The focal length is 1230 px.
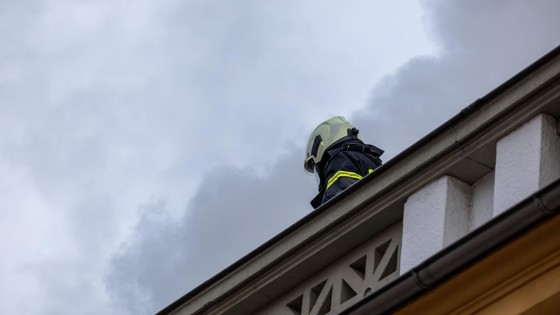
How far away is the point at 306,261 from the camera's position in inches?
362

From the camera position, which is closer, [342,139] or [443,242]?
[443,242]

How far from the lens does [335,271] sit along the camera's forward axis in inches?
359

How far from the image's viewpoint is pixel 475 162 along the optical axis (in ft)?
27.4

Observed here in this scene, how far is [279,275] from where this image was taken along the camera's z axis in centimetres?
935

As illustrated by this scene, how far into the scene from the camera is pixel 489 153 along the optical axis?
8.29 meters

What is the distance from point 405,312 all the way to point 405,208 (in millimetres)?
1264

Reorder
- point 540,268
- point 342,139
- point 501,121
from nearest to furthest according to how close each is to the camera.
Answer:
point 540,268
point 501,121
point 342,139

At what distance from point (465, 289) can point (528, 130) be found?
4.31ft

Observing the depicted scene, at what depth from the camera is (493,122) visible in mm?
8227

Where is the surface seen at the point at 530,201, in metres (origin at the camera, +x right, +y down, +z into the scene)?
(1.39, 0.24, 6.82)

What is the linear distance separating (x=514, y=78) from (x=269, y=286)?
8.48 ft

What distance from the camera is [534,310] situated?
684 centimetres

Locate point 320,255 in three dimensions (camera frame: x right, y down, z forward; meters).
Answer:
(0.30, 0.73, 9.14)

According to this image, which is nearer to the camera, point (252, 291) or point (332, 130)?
point (252, 291)

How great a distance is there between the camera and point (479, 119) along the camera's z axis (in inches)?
327

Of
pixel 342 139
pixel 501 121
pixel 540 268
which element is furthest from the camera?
pixel 342 139

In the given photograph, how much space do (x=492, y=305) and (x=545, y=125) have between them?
1.43 metres

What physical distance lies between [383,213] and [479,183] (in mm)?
756

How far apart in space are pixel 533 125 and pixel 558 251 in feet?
4.38

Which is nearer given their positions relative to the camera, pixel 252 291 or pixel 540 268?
pixel 540 268

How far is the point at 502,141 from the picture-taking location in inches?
321

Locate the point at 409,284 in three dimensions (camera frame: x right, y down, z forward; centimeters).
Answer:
(78, 77, 739)
